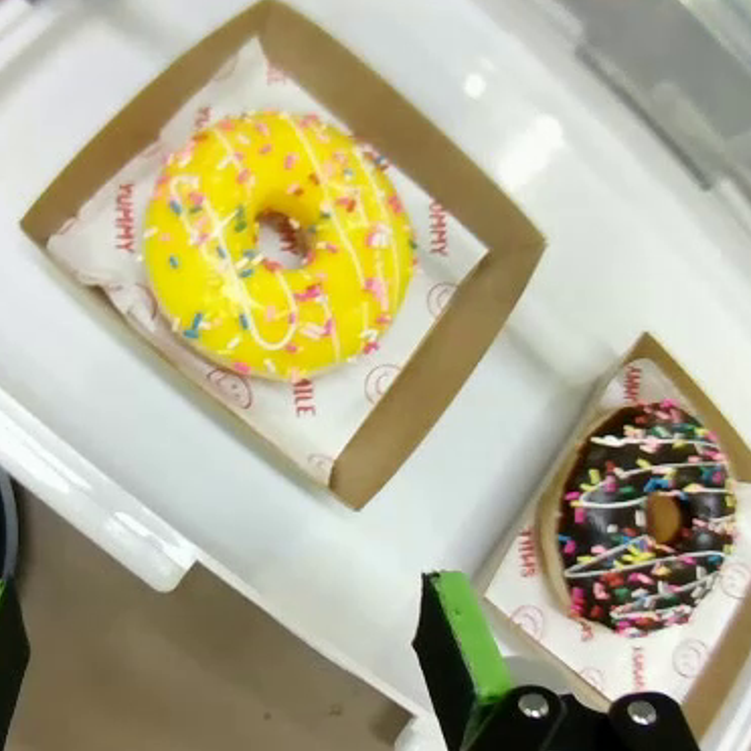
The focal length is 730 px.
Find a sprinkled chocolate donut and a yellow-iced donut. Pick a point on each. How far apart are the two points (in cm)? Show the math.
Sprinkled chocolate donut: pixel (642, 547), depth ≈ 24.2 cm
Yellow-iced donut: pixel (274, 320), depth ≈ 22.6 cm
Gap in the image plane ≈ 16.0 cm
Depth gap = 24.2 − 22.6 = 1.6 cm
Total distance = √(gap in the image plane² + depth gap²) = √(16.0² + 1.6²) = 16.1 cm
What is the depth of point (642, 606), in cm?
24.1
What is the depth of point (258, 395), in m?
0.251
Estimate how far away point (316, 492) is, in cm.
25.6
